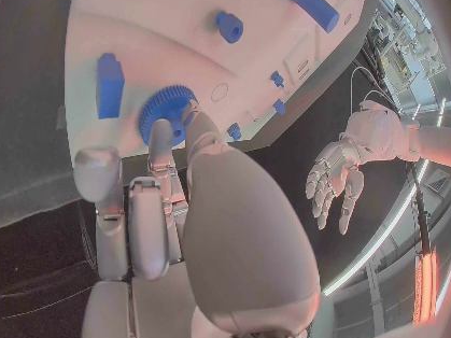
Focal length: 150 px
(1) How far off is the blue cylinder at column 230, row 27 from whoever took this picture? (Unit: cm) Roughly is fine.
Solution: 7 cm
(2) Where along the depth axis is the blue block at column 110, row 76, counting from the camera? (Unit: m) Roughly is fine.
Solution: 0.06 m
